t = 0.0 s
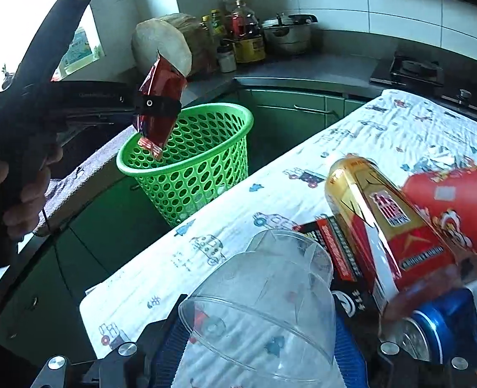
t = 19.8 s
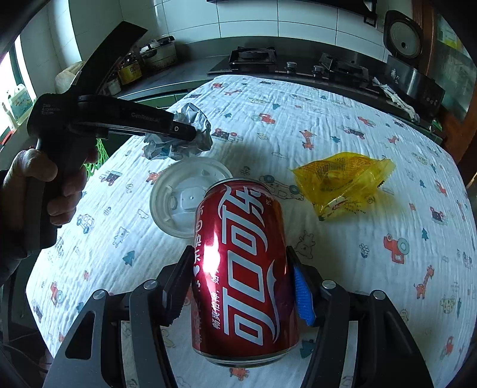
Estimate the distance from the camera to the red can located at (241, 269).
approx. 86 millimetres

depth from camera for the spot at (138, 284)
approx. 156 millimetres

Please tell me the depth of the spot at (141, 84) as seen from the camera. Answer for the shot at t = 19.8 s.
approx. 657 millimetres

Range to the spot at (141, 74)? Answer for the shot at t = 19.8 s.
approx. 702 millimetres

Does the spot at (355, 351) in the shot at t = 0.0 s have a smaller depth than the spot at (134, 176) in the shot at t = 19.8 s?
yes

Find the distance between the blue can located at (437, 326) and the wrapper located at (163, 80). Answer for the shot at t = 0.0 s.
approx. 293 millimetres

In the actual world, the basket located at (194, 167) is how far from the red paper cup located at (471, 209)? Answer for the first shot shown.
approx. 365 millimetres

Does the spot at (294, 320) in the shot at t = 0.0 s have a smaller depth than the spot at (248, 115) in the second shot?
yes

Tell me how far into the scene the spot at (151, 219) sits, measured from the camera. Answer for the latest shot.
approx. 200 millimetres

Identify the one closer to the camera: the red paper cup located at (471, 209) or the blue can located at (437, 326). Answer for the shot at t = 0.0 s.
the blue can

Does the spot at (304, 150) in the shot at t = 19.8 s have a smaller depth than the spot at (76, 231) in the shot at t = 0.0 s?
yes

